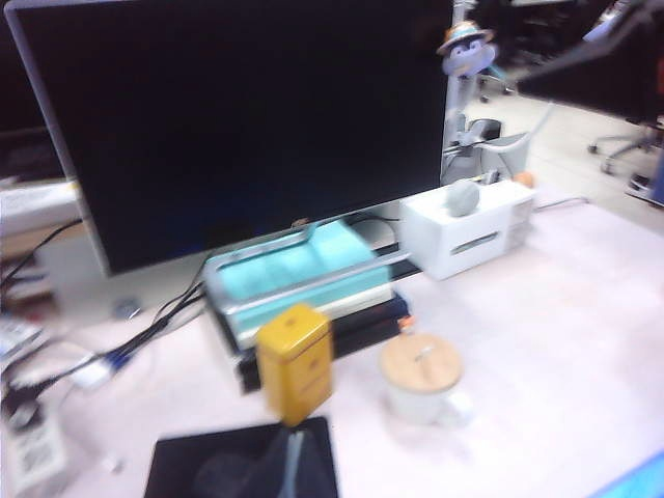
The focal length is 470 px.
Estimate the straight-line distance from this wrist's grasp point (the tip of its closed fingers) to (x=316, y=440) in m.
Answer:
0.543

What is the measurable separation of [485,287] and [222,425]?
1.646 feet

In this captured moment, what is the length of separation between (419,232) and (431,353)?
0.315 metres

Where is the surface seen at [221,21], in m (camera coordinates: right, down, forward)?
(-0.133, -0.255, 0.527)

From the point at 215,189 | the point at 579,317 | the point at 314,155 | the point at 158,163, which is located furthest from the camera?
the point at 579,317

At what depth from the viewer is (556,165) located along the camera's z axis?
3.072 metres

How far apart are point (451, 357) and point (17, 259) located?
70.4 cm

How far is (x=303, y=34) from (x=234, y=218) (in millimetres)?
250

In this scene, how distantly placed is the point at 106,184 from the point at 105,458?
0.338 m

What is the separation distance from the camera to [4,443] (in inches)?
23.63

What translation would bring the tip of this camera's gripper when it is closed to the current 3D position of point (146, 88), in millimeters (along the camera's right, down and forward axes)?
(-205, -217, 429)

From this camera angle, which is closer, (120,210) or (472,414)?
(120,210)

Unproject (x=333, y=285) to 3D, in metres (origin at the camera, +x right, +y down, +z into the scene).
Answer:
(-0.011, 0.054, 0.717)

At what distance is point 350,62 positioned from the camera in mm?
617

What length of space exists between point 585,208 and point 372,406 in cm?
75.6

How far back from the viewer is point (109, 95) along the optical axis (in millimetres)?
511

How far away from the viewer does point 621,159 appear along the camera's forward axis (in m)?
3.108

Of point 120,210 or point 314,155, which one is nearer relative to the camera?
point 120,210

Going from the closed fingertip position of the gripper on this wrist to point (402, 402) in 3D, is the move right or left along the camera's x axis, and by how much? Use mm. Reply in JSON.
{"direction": "right", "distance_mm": 86}

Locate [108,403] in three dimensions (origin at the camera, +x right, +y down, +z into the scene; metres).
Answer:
(-0.325, 0.214, 0.662)

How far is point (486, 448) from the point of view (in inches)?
22.76

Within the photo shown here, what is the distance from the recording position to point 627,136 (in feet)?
10.990

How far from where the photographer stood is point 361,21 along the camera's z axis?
59.9cm

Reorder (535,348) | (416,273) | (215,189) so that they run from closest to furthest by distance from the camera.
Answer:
(215,189) < (535,348) < (416,273)

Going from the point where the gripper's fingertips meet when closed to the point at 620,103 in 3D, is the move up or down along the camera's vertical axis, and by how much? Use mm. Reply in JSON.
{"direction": "up", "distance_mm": 128}

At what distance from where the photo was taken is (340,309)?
722 millimetres

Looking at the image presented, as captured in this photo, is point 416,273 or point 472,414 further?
point 416,273
